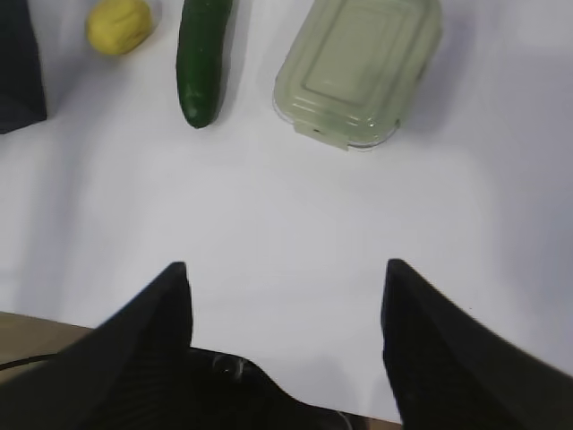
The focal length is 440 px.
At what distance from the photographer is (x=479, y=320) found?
335 mm

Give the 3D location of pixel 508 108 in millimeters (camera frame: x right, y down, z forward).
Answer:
(184, -75, 371)

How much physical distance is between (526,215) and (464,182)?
53mm

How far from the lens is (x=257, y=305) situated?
364 millimetres

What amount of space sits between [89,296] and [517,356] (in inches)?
15.12

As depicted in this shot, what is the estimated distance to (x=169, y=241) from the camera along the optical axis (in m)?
0.390

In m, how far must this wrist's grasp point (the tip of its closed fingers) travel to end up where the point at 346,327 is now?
0.245

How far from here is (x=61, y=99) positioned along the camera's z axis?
1.457 ft

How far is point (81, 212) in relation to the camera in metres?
0.410

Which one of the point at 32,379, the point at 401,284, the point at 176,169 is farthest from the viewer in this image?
the point at 176,169

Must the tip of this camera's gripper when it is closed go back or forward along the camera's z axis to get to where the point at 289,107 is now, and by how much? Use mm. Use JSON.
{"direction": "forward", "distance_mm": 217}

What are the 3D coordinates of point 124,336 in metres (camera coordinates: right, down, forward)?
(-0.030, 0.025, 0.081)

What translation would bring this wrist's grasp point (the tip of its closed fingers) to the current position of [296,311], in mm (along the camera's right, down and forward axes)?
(8, 66, 237)

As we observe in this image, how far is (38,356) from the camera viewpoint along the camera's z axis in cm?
38.0

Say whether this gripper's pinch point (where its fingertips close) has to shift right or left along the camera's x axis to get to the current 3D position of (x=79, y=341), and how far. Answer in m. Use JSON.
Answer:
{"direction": "left", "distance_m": 0.037}

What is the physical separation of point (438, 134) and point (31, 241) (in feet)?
1.243

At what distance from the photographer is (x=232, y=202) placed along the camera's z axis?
15.34 inches

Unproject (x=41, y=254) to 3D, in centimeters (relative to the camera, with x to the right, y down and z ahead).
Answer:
(-22.6, 5.1, 40.6)

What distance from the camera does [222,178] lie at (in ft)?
1.301

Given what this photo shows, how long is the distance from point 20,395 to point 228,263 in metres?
0.315

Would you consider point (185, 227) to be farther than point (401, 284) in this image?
Yes

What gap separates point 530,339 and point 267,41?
13.31 inches

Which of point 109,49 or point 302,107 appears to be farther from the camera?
point 109,49

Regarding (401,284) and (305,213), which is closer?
(401,284)

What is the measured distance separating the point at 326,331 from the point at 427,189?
143 mm

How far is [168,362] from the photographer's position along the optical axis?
0.323ft

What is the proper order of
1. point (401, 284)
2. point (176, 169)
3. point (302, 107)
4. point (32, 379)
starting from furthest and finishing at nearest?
point (176, 169) > point (302, 107) > point (401, 284) > point (32, 379)
